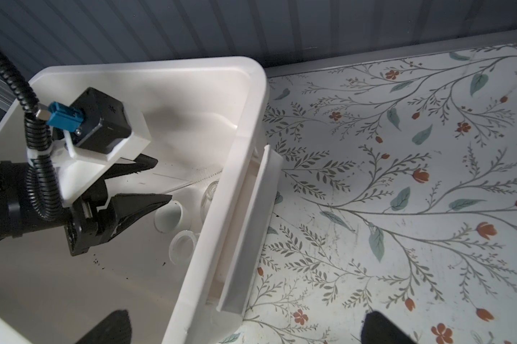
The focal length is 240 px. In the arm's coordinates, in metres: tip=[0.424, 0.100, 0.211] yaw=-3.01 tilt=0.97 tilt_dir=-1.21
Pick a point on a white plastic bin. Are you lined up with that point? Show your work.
White plastic bin: pixel (183, 312)
Going straight down, the gripper lands at: (300, 319)
Offset right in the picture: about -0.043 m
Offset up in the picture: about 0.005 m
Picture right, in the arm's axes = (cos(yaw), sin(yaw)) = (cos(-3.01), sin(-3.01)) = (-0.991, -0.131)
Picture up, in the arm's axes = (-sin(yaw), cos(yaw)) = (0.131, -0.991)
Move = offset right * picture right + offset up * picture up = -0.043 * (-0.991, -0.131) + 0.005 * (0.131, -0.991) = (0.043, 0.001) m
Goal = tip + move = (0.424, 0.100) + (0.043, 0.001) = (0.467, 0.101) m
Length of the move = sqrt(0.043^2 + 0.001^2) = 0.043 m
Lined up (within 0.02 m)? 0.043 >= 0.02, so no
